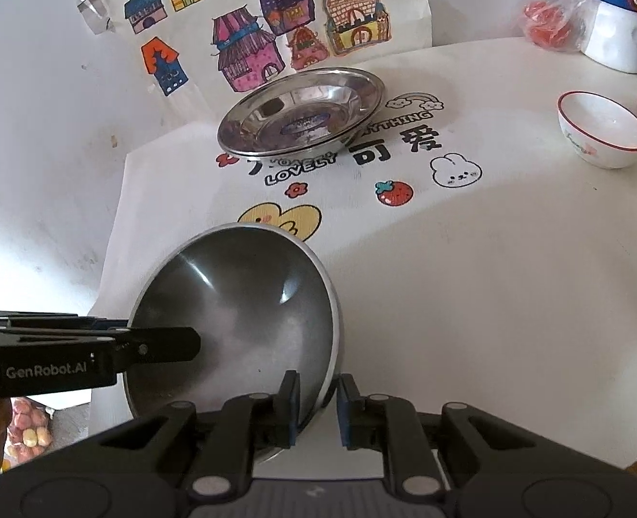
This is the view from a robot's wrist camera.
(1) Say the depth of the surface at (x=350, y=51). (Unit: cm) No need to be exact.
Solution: Looks like 41 centimeters.
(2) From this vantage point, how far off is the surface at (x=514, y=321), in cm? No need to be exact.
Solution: The camera is 18 centimeters from the surface at (x=514, y=321).
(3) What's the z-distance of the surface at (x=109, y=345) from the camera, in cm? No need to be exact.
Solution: Depth: 13 centimeters.
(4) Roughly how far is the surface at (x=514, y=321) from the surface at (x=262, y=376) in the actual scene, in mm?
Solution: About 140 millimeters, straight-line.
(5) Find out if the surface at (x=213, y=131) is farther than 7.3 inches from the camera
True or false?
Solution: True.
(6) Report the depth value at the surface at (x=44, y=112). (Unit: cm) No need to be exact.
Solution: Somewhere near 35 centimeters.
